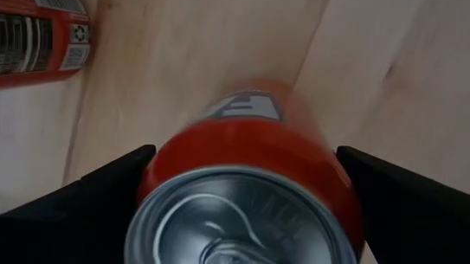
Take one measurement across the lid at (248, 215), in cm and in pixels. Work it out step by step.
Physical size ≈ 4.8 cm
Opposite edges: (135, 215), (331, 215)
Apparent size = 331 − 135 = 196 px
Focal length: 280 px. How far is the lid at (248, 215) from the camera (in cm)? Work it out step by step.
Depth = focal length × physical size ÷ apparent size = 280 × 4.8 ÷ 196 = 6.9 cm
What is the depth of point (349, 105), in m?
0.16
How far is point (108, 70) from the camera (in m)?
0.19
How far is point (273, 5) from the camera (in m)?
0.16
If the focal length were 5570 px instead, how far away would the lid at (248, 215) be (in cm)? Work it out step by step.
Depth = focal length × physical size ÷ apparent size = 5570 × 4.8 ÷ 196 = 136.4 cm
